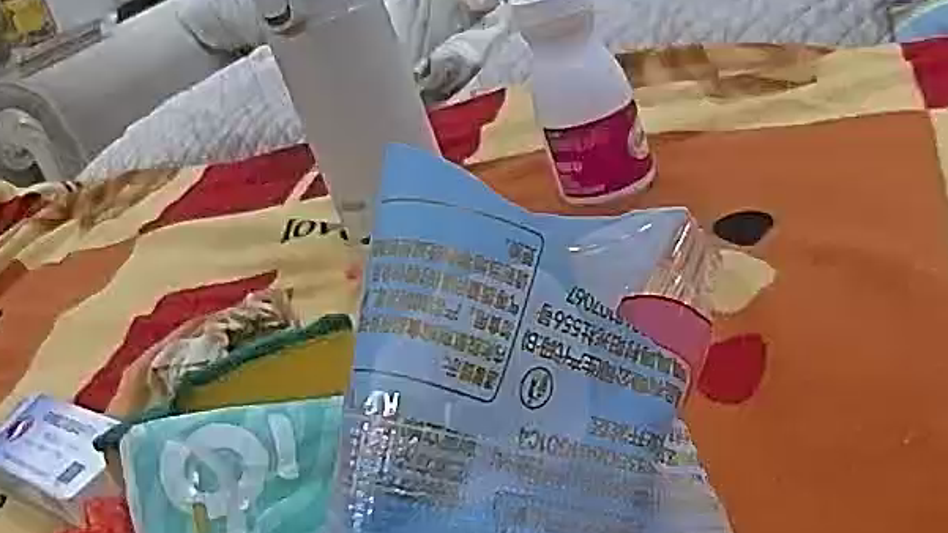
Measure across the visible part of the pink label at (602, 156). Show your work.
True size ≈ 4.7 cm
Opposite edges: (555, 171), (647, 142)
Apparent size = √((647 − 555)² + (171 − 142)²) = 96 px
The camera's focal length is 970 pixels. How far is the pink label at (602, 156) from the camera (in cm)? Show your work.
Distance from the camera = focal length × true size / apparent size = 970 × 4.7 / 96 = 47.5 cm
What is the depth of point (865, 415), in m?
0.276
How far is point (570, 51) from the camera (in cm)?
44.1
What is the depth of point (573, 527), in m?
0.097
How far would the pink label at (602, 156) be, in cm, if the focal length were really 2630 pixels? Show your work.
Distance from the camera = focal length × true size / apparent size = 2630 × 4.7 / 96 = 128.8 cm
